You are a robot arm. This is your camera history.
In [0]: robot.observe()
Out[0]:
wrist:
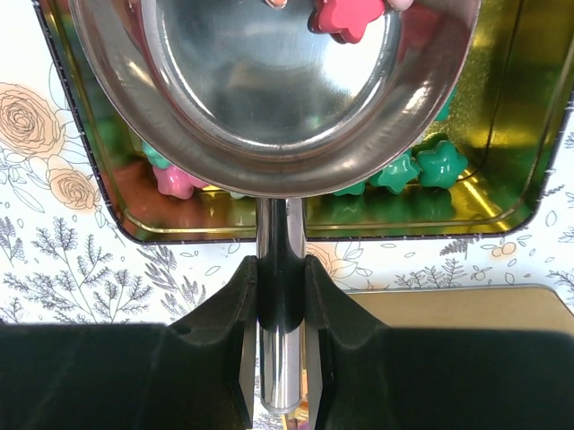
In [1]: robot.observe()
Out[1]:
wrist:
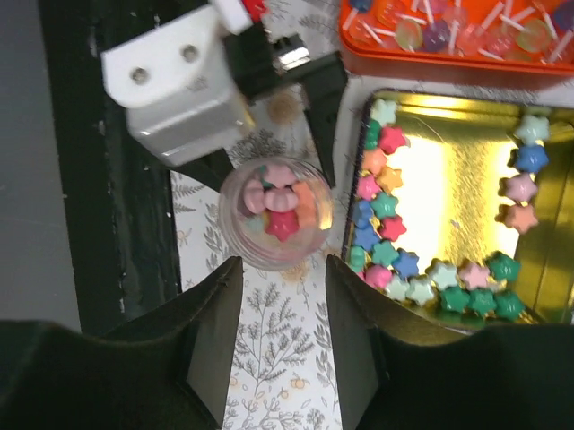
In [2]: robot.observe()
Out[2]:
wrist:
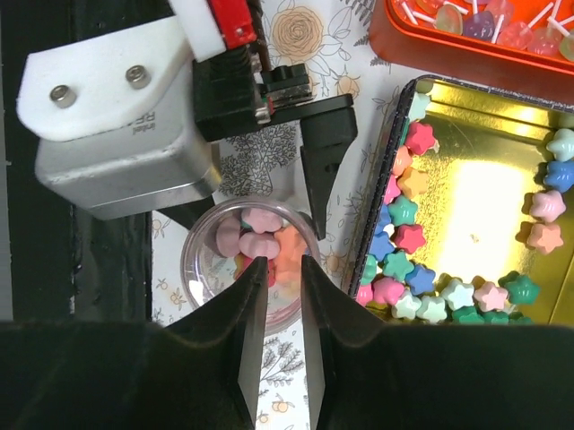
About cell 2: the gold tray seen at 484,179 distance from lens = 0.273 meters.
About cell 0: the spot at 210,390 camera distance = 0.055 meters.
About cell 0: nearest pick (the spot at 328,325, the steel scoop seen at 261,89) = The spot at 328,325.
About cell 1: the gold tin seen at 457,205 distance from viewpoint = 0.304 meters.
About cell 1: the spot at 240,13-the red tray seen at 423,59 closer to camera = The spot at 240,13.
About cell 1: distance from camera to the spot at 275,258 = 0.205 meters.
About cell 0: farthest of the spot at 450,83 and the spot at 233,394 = The spot at 450,83.
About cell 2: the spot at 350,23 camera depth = 0.267 meters.
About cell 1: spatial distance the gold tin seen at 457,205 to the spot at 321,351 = 0.186 meters.
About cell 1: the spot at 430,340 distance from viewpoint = 0.064 meters.
